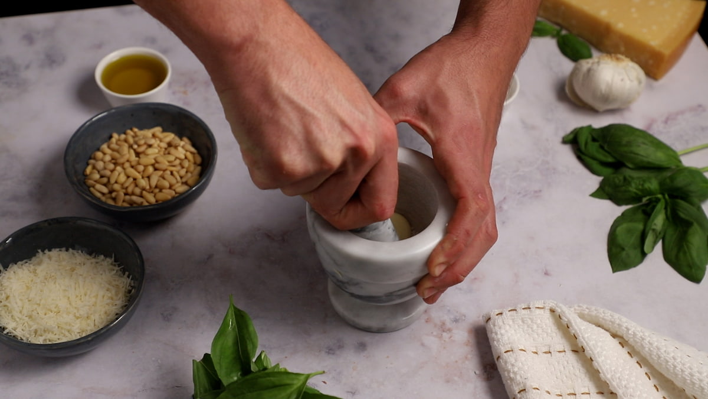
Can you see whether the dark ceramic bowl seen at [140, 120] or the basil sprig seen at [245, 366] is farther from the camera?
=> The dark ceramic bowl.
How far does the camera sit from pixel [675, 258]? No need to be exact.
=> ~73 cm.
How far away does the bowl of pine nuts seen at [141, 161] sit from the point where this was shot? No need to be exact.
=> ~74 cm.
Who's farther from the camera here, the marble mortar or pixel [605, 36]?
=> Pixel [605, 36].
